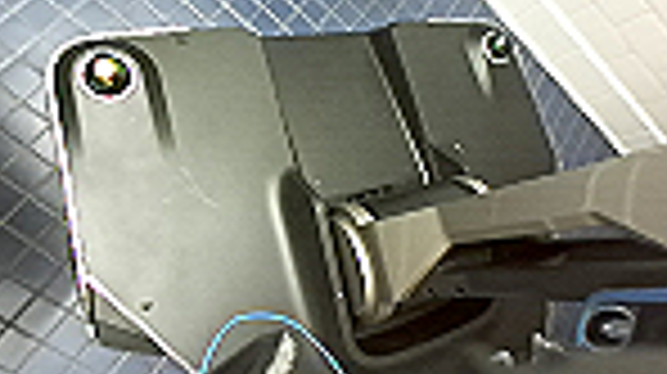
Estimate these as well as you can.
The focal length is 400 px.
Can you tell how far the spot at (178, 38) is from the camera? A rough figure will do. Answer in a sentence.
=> The distance from the camera to the spot at (178, 38) is 45 centimeters.
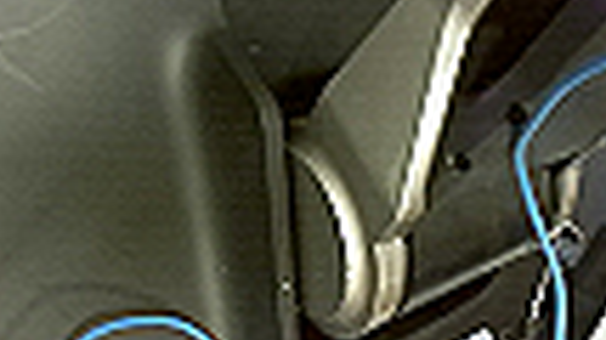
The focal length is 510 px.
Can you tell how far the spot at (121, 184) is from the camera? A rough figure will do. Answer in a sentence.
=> The distance from the camera to the spot at (121, 184) is 26 centimeters.
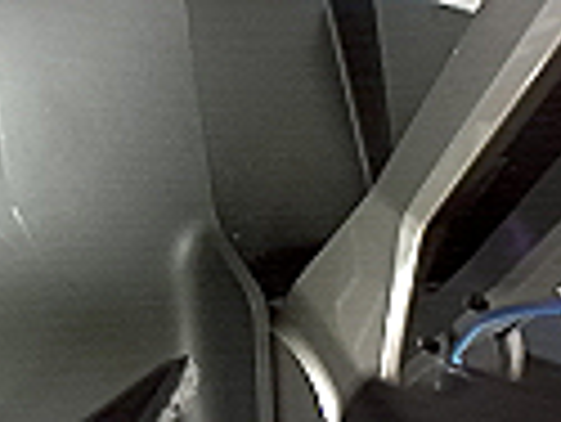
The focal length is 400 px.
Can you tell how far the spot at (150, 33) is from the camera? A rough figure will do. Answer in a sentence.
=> The distance from the camera to the spot at (150, 33) is 25 centimeters.
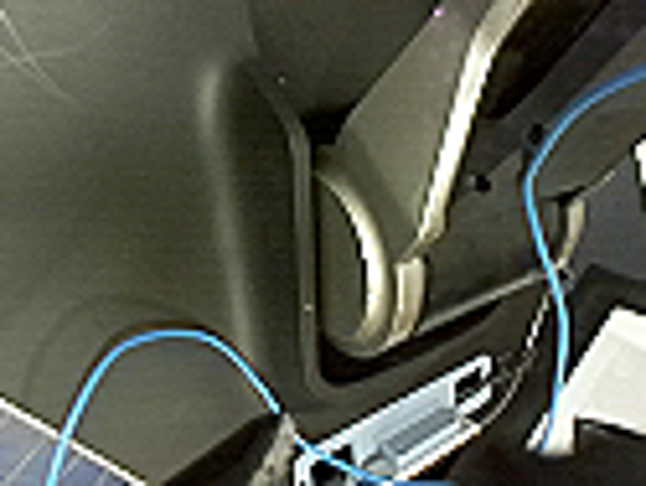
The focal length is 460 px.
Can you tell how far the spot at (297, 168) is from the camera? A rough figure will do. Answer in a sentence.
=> The distance from the camera to the spot at (297, 168) is 24 centimeters.
